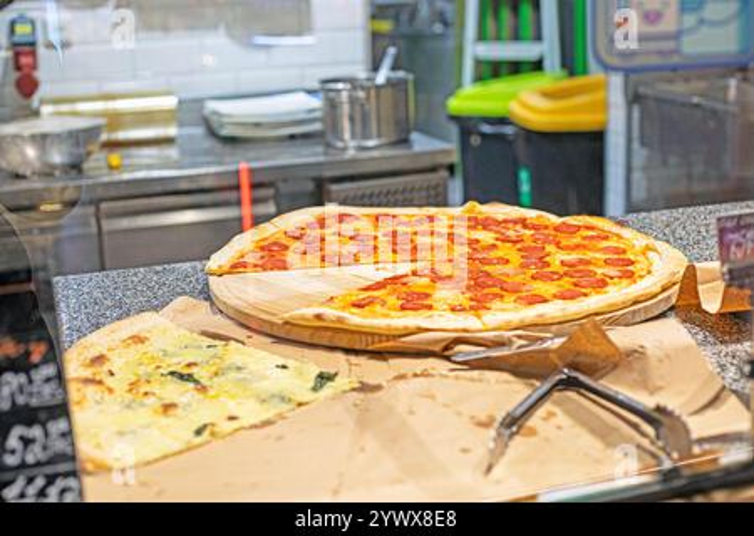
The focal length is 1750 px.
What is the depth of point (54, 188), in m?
2.606
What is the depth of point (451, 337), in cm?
158.5
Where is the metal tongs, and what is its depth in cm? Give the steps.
Location: (583, 384)
Edges: (508, 412), (686, 424)
Size in the image = sqrt((686 - 508)**2 + (424 - 412)**2) = 178 px
Real size ~ 13.8 cm
Distance from the camera = focal length * real size / size in the image = 1750 * 13.8 / 178 = 135.7 cm
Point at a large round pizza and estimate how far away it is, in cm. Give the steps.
Location: (458, 267)
Edges: (210, 260), (682, 270)
Size in the image = sqrt((682 - 210)**2 + (270 - 260)**2) = 472 px
Real size ~ 49.4 cm
Distance from the camera = focal length * real size / size in the image = 1750 * 49.4 / 472 = 183.2 cm
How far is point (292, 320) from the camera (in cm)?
163.4
